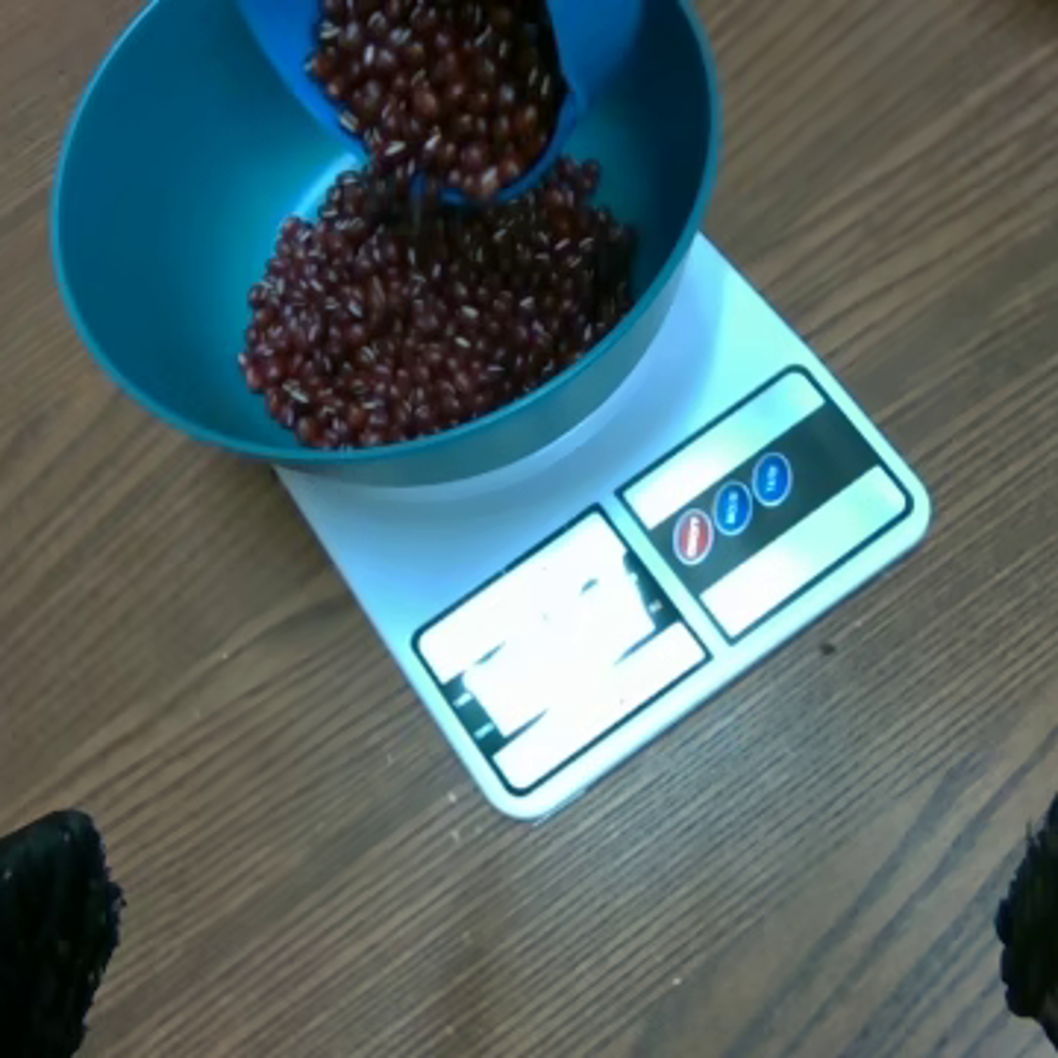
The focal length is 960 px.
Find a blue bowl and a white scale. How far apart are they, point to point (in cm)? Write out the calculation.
Blue bowl: pixel (201, 157), depth: about 27.6 cm
White scale: pixel (606, 571), depth: about 27.5 cm
Offset in the image plane: about 16.8 cm
Depth offset = 27.6 - 27.5 = 0.1 cm
Distance = sqrt(offset in the image plane^2 + depth offset^2) = sqrt(16.8^2 + 0.1^2) = 16.8 cm
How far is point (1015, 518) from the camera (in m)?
0.28
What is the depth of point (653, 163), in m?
0.27
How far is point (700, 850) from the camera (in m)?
0.26
